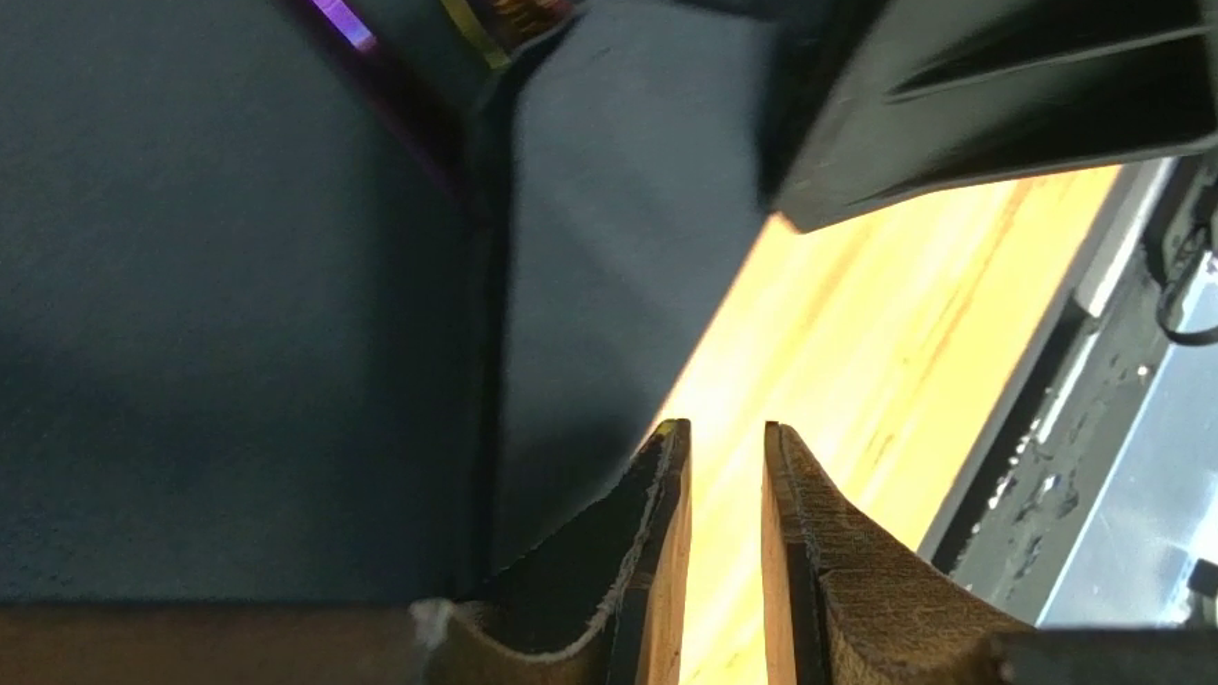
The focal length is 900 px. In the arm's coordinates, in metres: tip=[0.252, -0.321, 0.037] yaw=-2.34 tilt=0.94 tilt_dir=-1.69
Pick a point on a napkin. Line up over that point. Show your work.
Napkin: at (83, 239)
Spot straight below the gripper: (640, 405)
Error right in the image ≈ -0.076 m
Error up in the image ≈ 0.044 m
Image right, in the arm's axes = (cos(yaw), sin(yaw)) = (cos(-2.34), sin(-2.34)) = (-0.696, -0.718)
Image up, in the arm's axes = (-sin(yaw), cos(yaw)) = (0.718, -0.696)
Move = error right × image right + error up × image up = -0.076 × (-0.696, -0.718) + 0.044 × (0.718, -0.696) = (0.084, 0.024) m
Target = tip + move = (0.252, -0.321) + (0.084, 0.024) = (0.336, -0.297) m
Distance to move = √(0.084² + 0.024²) = 0.087 m
Already lined up (within 0.02 m)? 0.087 ≥ 0.02, so no
